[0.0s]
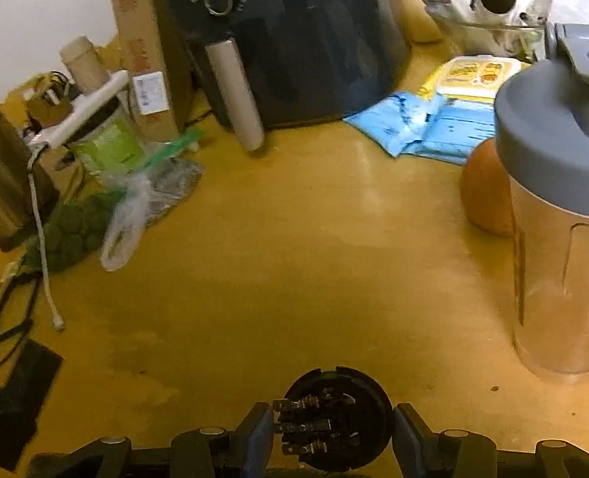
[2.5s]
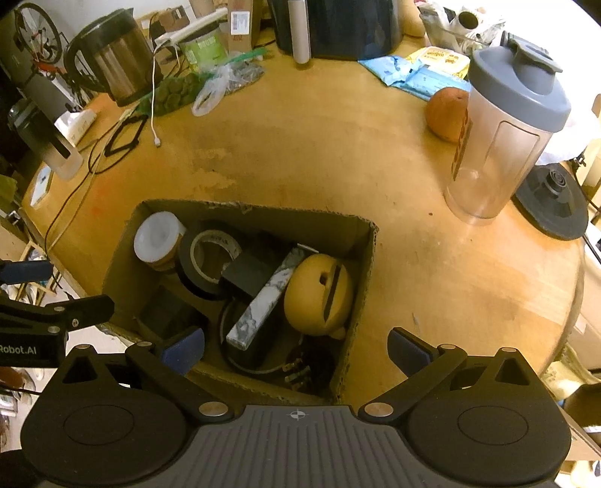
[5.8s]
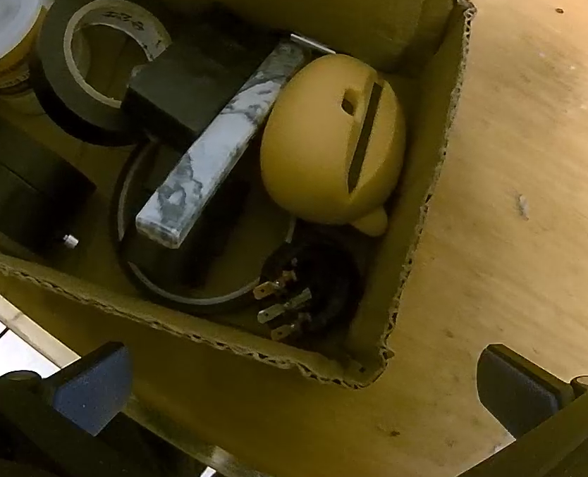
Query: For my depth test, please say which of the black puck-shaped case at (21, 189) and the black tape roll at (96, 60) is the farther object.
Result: black tape roll
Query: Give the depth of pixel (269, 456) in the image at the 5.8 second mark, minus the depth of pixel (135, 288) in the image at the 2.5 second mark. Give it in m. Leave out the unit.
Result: -0.05
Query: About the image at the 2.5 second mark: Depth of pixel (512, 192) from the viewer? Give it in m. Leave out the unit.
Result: 0.21
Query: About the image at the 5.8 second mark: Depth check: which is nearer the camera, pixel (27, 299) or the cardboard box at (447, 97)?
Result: cardboard box at (447, 97)
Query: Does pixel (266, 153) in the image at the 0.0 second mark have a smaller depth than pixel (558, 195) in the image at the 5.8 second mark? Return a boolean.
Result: false
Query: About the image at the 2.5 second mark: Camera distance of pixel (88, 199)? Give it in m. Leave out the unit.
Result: 0.41
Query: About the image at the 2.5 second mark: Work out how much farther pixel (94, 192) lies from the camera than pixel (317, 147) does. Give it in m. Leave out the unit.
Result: 0.06
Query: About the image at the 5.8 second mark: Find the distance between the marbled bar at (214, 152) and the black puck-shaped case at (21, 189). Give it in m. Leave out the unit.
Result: 0.08
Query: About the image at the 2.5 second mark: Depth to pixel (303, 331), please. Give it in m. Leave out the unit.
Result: 0.21
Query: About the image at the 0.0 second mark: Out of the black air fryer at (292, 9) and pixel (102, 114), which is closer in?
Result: black air fryer at (292, 9)
